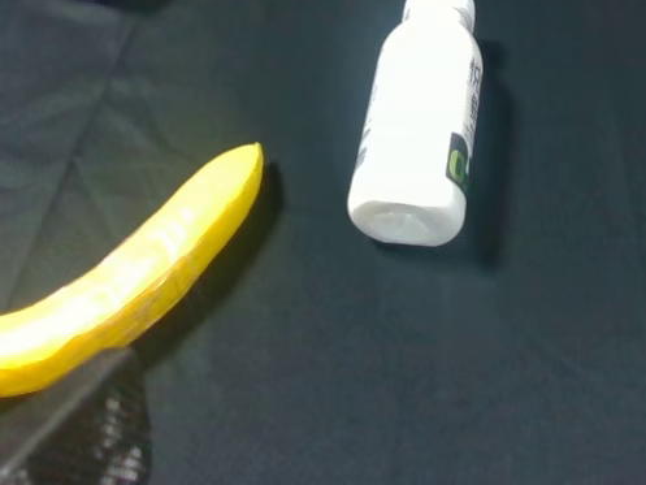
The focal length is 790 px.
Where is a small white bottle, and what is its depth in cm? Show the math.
Location: (419, 116)
Edge pixels: (368, 105), (477, 118)
Span in the image = √((477 - 368)² + (118 - 105)²) = 110 px
Actual span ≈ 5.8 cm
Distance = focal length · actual span / span in the image = 790 · 5.8 / 110 = 41.7 cm
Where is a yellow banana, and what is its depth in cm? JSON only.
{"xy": [131, 271], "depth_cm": 35.6}
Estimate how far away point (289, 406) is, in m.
0.356
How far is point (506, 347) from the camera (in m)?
0.371
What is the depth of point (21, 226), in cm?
40.7
